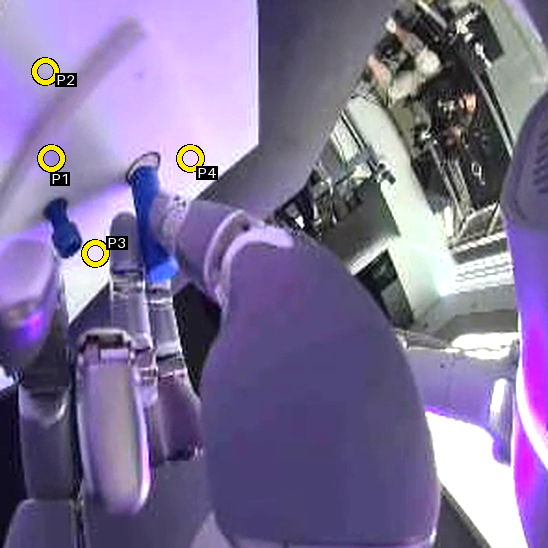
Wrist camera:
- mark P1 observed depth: 0.064 meters.
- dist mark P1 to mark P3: 0.099 meters.
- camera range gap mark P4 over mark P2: 0.111 meters.
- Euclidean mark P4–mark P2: 0.112 meters.
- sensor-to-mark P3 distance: 0.148 meters.
